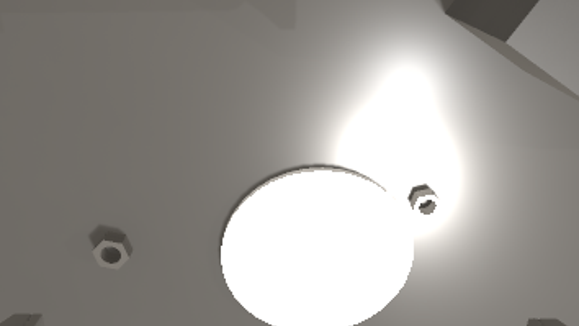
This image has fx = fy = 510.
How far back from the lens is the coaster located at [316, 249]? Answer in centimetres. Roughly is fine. 27 cm
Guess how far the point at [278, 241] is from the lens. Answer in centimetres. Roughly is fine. 26 cm
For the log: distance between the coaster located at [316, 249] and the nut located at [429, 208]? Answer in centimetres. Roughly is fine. 6 cm
